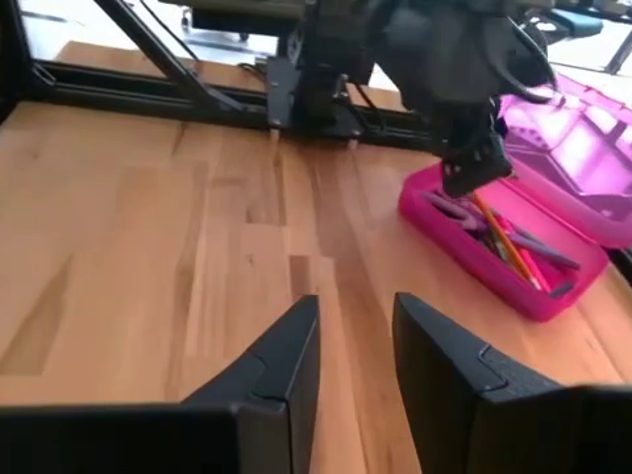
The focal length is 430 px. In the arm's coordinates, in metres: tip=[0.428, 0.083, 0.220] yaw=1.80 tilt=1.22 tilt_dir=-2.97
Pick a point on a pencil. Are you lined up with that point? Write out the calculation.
Pencil: pixel (514, 257)
Spot straight below the gripper: below the picture
Gap right in the picture ≈ 0.240 m
Gap up in the picture ≈ 0.264 m
Picture right, in the arm's axes = (cos(yaw), sin(yaw)) = (cos(1.80), sin(1.80)) = (-0.227, 0.974)
Picture up, in the arm's axes = (-sin(yaw), cos(yaw)) = (-0.974, -0.227)
Move = gap right × picture right + gap up × picture up = 0.240 × (-0.227, 0.974) + 0.264 × (-0.974, -0.227) = (-0.312, 0.174) m
New position = tip + move = (0.428, 0.083) + (-0.312, 0.174) = (0.116, 0.257) m
Length of the move = √((-0.312)² + 0.174²) = 0.357 m
Lined up (within 0.02 m)? 0.357 ≥ 0.02, so no
